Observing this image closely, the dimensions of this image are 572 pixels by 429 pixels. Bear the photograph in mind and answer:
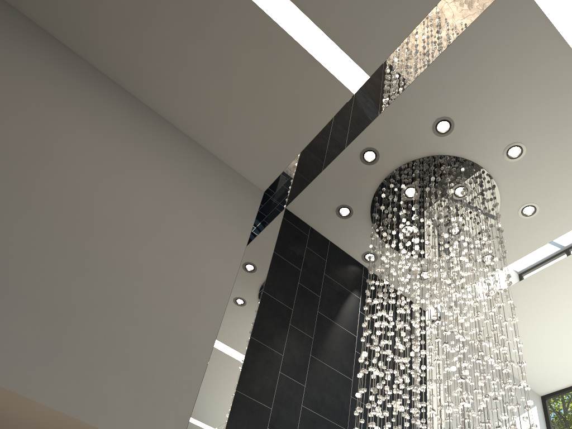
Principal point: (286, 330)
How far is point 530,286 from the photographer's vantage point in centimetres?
567

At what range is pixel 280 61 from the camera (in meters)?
4.18

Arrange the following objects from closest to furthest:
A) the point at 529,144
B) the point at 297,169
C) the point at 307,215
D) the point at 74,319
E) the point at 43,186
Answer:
the point at 74,319, the point at 43,186, the point at 529,144, the point at 297,169, the point at 307,215

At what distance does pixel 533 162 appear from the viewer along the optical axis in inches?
177

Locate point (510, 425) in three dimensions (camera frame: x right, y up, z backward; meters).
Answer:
(1.61, -0.69, -3.46)

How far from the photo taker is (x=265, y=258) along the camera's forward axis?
189 inches

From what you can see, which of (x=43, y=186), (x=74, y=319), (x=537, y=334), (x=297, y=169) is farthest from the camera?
(x=537, y=334)

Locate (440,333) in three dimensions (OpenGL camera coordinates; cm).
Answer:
(201, -5, -628)

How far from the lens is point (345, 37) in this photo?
3.95m

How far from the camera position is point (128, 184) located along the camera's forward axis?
413cm

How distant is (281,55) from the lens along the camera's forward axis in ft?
13.6

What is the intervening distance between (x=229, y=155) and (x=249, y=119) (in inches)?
18.1

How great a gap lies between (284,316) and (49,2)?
3379 millimetres

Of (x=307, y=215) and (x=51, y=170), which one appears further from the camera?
(x=307, y=215)

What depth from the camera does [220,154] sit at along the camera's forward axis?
16.4ft

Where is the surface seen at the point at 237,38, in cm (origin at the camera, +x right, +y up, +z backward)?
(-42, 248, -410)

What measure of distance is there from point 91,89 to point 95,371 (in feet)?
8.92

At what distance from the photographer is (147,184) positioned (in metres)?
4.27

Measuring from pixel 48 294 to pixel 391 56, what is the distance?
3.30m

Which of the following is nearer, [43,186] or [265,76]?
[43,186]

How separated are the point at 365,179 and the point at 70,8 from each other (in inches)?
119

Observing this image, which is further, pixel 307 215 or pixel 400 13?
pixel 307 215

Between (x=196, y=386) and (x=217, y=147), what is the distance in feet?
8.58
